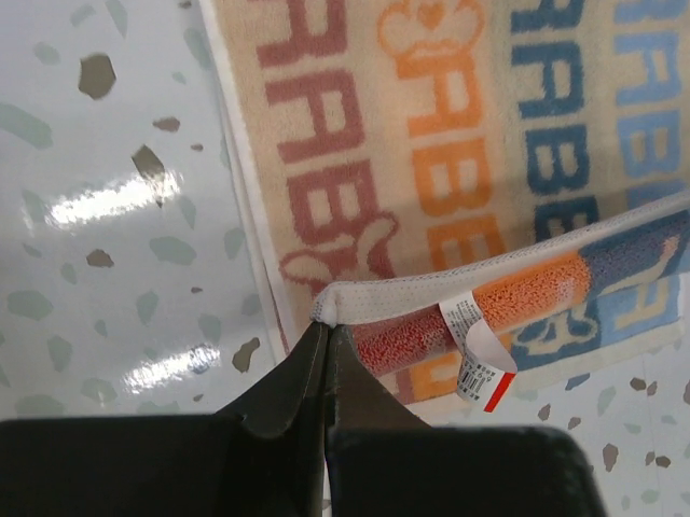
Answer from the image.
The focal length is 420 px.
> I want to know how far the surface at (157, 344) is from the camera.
20.2 cm
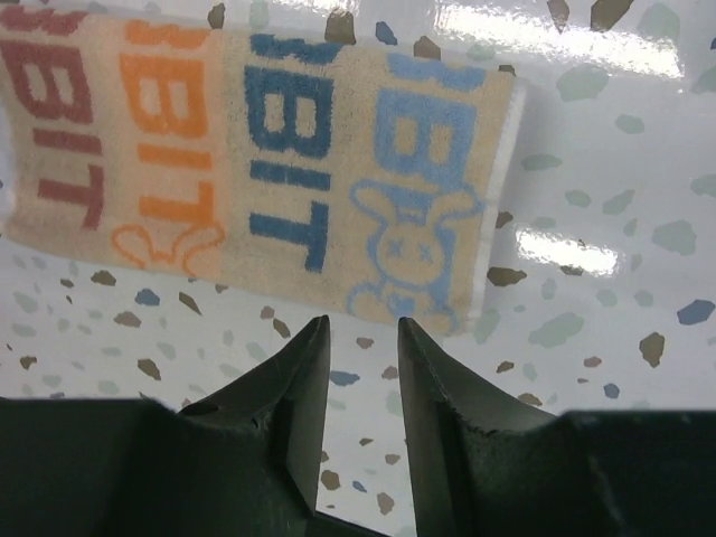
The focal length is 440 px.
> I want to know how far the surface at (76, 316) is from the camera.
30.1 cm
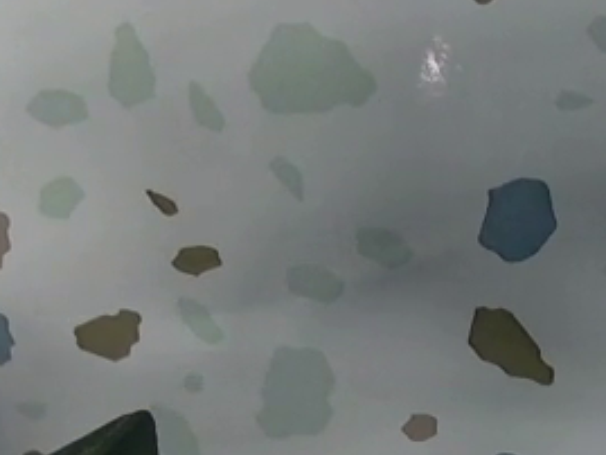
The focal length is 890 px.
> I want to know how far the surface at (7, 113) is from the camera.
16.4 cm
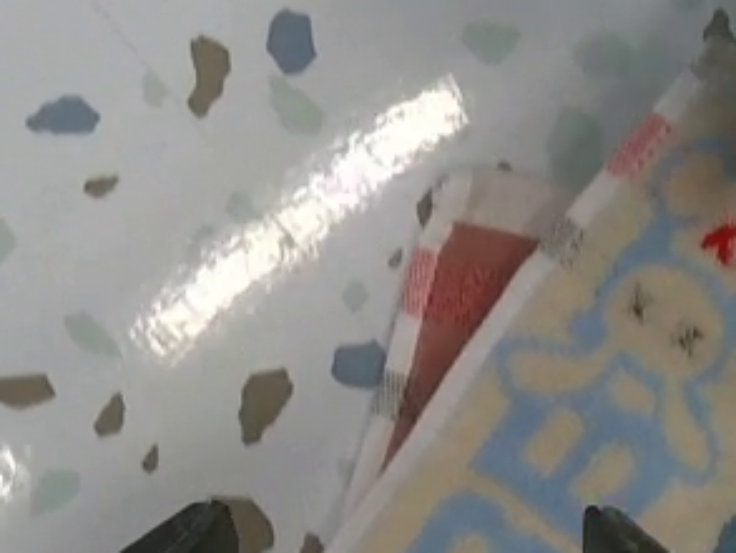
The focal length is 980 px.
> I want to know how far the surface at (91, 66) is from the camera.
24.3 cm
